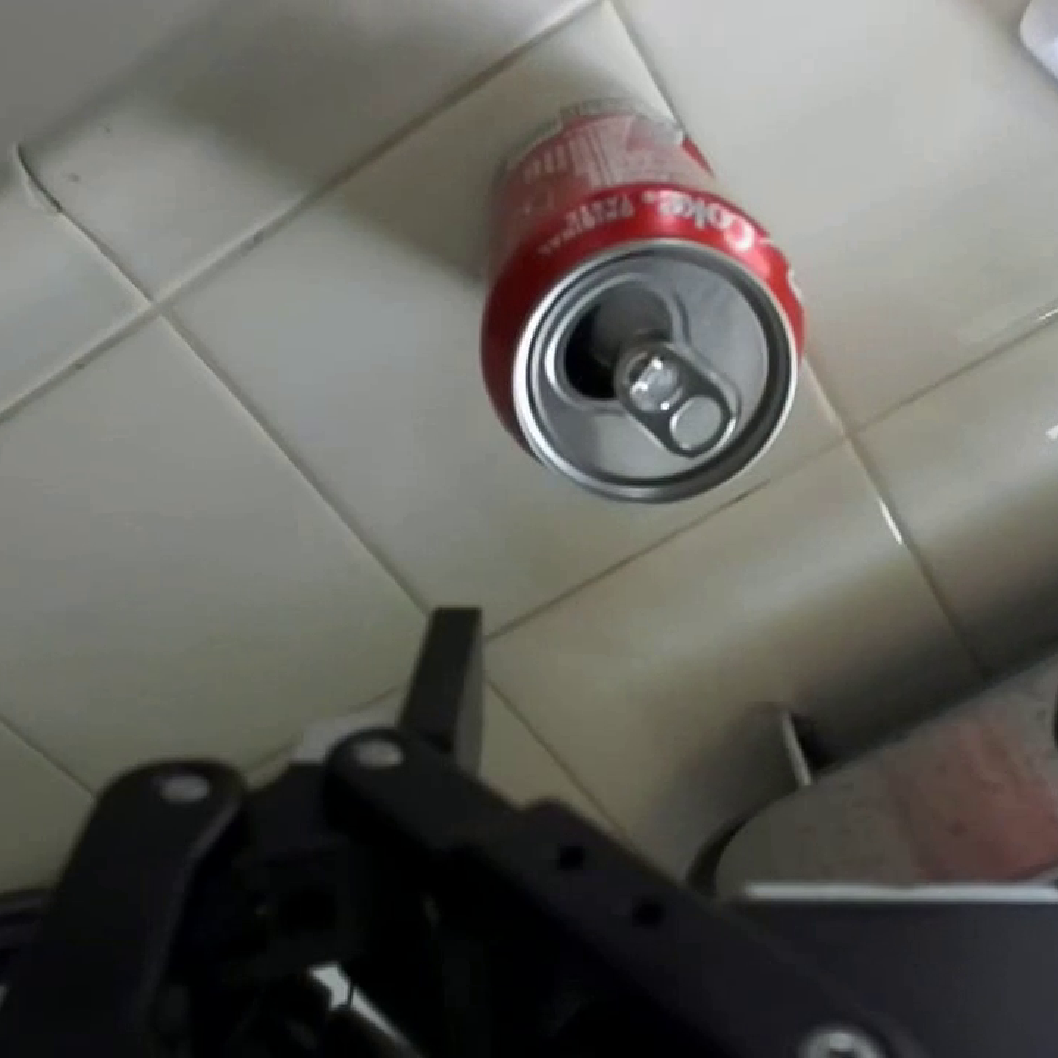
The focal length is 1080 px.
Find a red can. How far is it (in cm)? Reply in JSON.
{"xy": [641, 318], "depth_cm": 19.9}
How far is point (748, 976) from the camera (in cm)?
7.5
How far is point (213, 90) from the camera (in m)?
0.280
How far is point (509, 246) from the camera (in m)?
0.210
